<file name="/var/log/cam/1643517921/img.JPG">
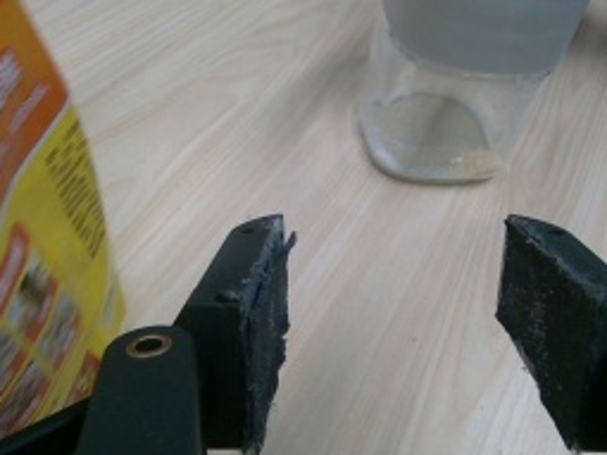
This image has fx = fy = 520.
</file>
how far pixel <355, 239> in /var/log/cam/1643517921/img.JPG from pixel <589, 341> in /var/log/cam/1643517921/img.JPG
16 cm
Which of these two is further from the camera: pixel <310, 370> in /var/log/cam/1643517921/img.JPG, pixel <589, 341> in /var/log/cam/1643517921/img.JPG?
pixel <310, 370> in /var/log/cam/1643517921/img.JPG
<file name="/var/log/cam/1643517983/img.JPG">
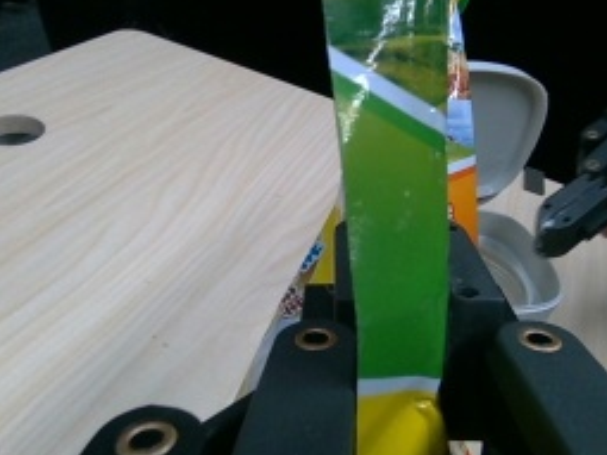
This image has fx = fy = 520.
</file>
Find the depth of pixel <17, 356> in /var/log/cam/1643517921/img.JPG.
11 cm
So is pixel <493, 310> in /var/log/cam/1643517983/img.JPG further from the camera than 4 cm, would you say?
yes
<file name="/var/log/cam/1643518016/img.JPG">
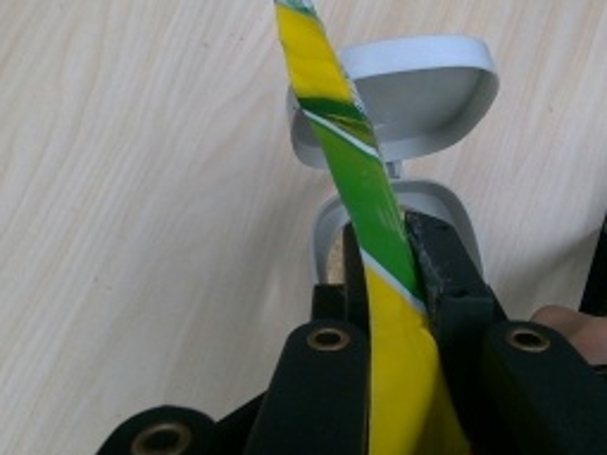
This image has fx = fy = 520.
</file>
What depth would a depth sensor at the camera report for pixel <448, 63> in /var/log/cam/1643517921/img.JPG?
19 cm
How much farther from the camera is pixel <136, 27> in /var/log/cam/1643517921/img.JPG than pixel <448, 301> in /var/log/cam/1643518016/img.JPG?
23 cm
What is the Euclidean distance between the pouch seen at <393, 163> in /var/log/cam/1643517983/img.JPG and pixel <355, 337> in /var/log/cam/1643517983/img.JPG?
3 cm
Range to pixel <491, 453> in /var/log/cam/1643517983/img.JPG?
7 cm
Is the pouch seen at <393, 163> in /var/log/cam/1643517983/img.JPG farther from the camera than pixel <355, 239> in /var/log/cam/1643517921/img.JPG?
no
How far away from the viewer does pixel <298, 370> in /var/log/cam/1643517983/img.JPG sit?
7 cm
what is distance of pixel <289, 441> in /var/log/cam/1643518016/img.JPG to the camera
5 cm
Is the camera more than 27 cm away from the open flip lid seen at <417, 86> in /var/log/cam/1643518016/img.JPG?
no
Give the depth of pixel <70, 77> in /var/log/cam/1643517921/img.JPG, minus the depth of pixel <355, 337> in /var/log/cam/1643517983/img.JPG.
20 cm
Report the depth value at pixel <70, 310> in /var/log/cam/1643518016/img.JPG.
32 cm
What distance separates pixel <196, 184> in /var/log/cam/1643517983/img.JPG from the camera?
43 cm
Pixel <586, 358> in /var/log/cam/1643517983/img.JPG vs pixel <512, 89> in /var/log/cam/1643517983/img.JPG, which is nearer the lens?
pixel <586, 358> in /var/log/cam/1643517983/img.JPG
